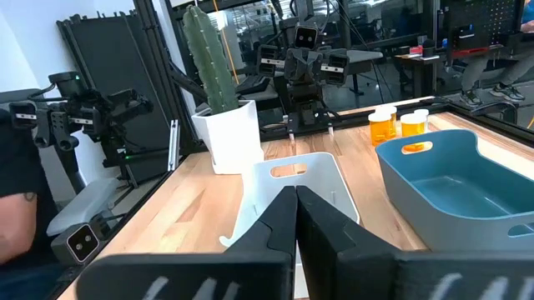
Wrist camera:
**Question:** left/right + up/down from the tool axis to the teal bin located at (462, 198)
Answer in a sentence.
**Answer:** Relative to where the gripper currently aims, the teal bin located at (462, 198) lies 0.246 m to the right and 0.136 m down.

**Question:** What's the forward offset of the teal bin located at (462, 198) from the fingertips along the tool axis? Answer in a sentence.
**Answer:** For the fingertips to be even with the teal bin located at (462, 198), the arm must advance 0.227 m.

